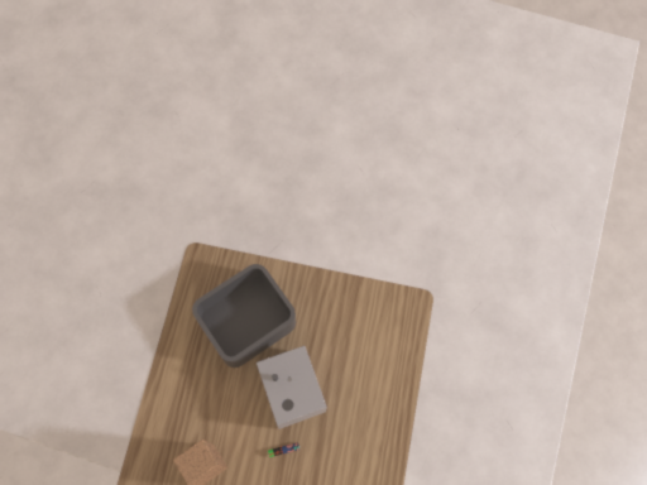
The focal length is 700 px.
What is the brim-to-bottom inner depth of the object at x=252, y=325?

approximately 1.9 inches

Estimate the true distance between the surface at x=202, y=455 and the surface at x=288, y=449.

approximately 5.9 inches

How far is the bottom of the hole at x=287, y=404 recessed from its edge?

approximately 0.4 inches

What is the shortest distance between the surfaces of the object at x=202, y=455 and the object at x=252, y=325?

approximately 4.4 inches

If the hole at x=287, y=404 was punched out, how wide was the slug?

approximately 0.7 inches

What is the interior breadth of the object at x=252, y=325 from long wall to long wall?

approximately 3.7 inches

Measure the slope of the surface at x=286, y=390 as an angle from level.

approximately 0°

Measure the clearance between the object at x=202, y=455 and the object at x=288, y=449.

approximately 2.3 inches

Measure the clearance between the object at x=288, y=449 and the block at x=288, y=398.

approximately 1.0 inches

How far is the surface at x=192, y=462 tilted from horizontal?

approximately 0°

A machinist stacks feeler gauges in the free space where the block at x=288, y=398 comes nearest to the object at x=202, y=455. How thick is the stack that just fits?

approximately 3.5 inches

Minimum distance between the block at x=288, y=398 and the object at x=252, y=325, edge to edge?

approximately 0.8 inches

